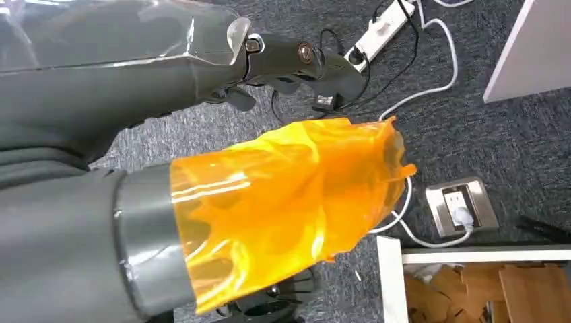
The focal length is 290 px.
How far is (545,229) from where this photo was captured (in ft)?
1.697

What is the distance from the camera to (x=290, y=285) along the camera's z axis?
1.875 ft

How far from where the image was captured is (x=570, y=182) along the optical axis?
0.531m

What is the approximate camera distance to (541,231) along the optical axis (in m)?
0.518

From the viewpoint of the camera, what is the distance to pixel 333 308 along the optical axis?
0.563 meters

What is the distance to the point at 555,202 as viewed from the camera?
1.731 ft

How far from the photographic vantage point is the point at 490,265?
0.478 metres
